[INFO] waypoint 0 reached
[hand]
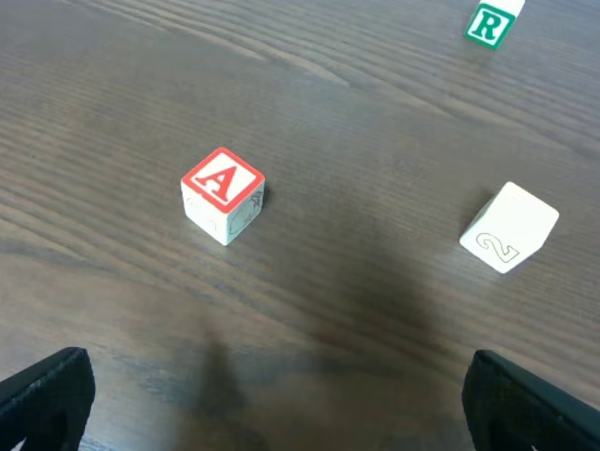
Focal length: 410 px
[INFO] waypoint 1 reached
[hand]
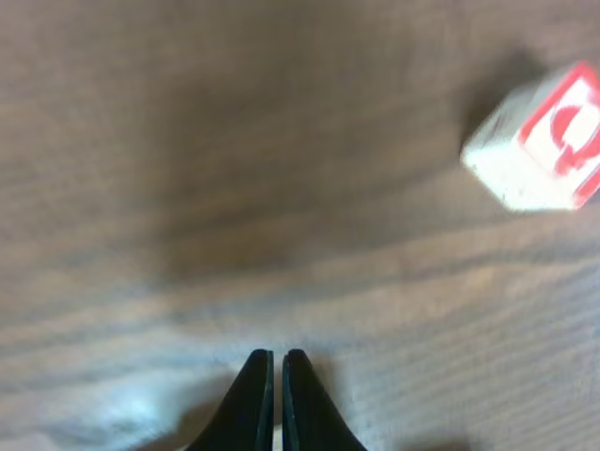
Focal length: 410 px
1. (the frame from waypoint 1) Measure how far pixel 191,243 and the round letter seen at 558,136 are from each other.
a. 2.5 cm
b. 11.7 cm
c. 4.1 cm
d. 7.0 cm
b
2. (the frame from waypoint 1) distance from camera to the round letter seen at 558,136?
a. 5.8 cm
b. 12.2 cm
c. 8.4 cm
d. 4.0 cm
b
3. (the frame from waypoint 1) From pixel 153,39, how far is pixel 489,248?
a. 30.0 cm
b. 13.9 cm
b
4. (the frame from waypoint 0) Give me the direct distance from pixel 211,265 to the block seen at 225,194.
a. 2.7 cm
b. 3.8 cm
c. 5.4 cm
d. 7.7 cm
b
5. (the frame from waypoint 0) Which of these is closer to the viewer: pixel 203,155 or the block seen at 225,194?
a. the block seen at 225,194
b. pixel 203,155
a
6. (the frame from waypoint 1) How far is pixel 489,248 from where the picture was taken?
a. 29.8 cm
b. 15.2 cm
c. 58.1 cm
b
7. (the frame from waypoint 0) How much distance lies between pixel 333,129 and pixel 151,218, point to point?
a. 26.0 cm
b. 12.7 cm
b
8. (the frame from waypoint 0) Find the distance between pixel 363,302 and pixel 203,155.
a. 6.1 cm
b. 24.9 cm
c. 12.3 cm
c
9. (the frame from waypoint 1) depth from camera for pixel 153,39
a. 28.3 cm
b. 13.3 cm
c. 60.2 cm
b
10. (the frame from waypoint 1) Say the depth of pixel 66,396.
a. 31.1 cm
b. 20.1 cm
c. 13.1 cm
c
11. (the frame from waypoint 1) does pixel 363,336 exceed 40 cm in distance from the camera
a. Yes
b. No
b
